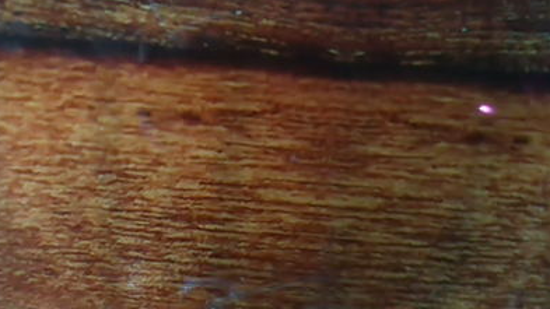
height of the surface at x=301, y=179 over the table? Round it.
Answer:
Its height is 0 centimeters.
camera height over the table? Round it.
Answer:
The camera is at 19 centimeters.
